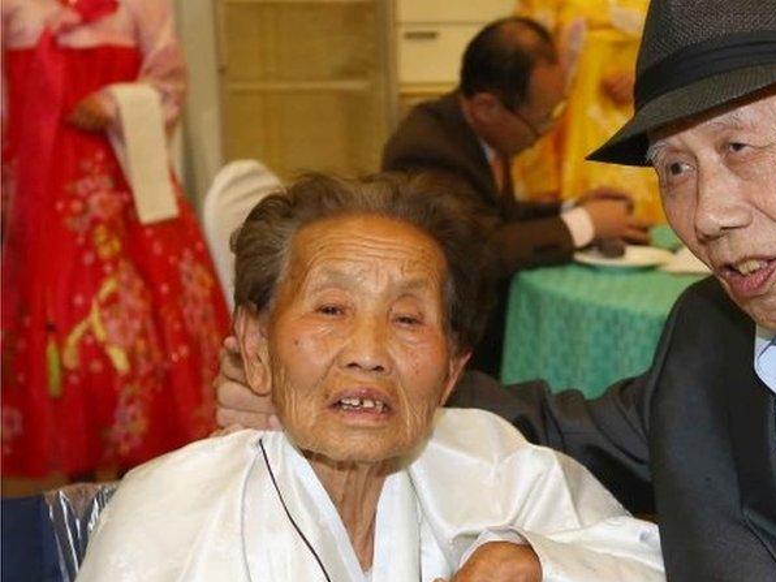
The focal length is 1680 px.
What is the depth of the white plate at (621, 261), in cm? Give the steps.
Endpoints: (574, 256), (674, 256)
Real span ≈ 25.2 cm
Span in pixels = 674 - 574 = 100 px
Distance from the camera = focal length × real span / span in pixels = 1680 × 25.2 / 100 = 423.4 cm
